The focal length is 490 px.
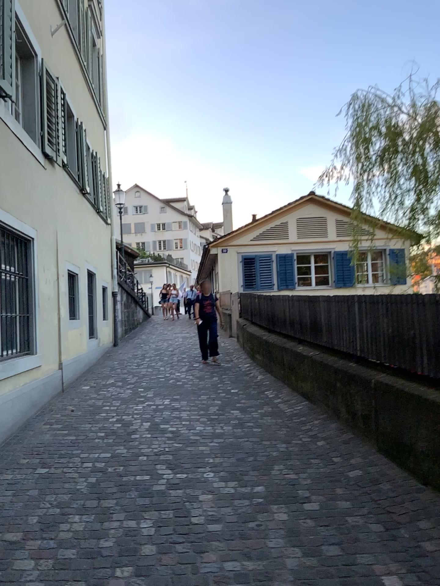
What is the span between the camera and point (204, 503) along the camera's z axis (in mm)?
3182

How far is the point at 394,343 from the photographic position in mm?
3873

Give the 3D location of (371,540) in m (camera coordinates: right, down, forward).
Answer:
(0.85, 1.42, 2.72)

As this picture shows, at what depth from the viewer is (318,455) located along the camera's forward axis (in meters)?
4.07

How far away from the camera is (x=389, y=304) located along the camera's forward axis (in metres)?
3.93

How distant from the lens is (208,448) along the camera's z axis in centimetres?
427

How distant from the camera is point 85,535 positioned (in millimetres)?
2787

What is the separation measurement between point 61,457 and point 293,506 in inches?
77.0

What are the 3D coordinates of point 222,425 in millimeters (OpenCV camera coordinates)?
(33, 1420, 4973)

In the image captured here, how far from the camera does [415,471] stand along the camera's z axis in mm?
3400

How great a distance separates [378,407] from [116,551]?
237 cm

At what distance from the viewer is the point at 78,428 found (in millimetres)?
4797

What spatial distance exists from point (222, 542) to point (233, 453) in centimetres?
145

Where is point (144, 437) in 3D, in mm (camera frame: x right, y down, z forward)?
(-698, 1409, 4559)

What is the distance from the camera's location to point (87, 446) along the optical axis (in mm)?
4270
